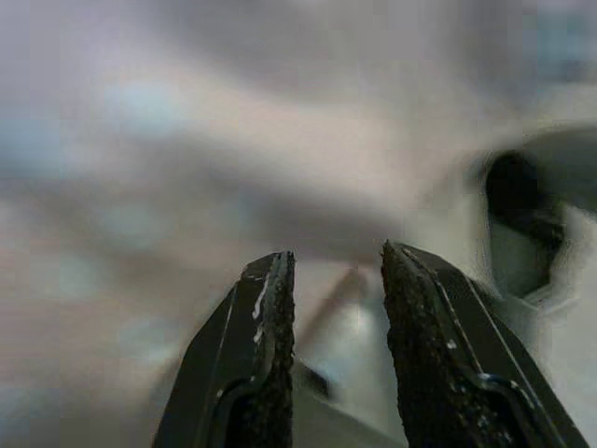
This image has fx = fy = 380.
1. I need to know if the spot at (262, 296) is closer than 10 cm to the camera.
yes
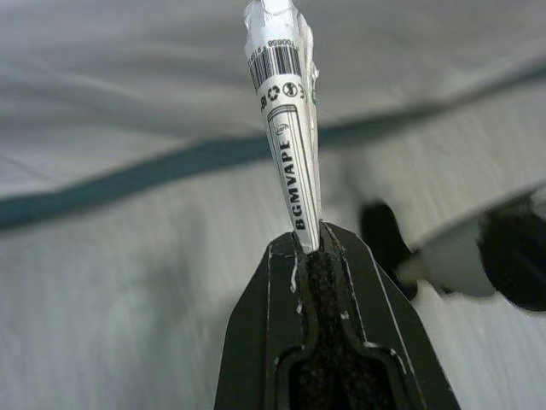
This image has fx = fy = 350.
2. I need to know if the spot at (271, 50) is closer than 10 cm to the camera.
yes
